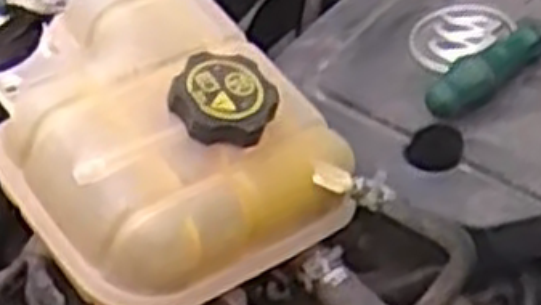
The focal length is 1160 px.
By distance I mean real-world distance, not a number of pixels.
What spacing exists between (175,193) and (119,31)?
0.472ft

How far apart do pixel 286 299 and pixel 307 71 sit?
168 mm

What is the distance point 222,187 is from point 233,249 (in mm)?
39

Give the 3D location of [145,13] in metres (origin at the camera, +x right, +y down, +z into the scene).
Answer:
(-0.081, -0.090, 0.752)

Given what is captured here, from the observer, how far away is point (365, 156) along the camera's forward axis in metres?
0.776

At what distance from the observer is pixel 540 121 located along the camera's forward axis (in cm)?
76.4

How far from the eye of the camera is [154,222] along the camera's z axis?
63.8 cm

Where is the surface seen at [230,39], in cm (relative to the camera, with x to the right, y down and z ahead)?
(-2.6, -7.2, 74.5)

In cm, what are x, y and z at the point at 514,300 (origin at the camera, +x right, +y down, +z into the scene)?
(16.6, 10.1, 81.8)

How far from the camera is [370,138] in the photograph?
0.784m

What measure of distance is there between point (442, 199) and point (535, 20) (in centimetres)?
16.0

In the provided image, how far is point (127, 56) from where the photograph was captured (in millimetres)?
721

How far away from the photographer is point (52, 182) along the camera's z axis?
2.212ft

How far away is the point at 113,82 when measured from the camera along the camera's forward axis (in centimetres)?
69.9

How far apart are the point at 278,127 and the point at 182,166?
64 mm

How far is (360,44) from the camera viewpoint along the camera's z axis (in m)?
0.858

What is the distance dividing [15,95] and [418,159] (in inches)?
10.27

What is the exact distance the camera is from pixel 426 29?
0.833 metres
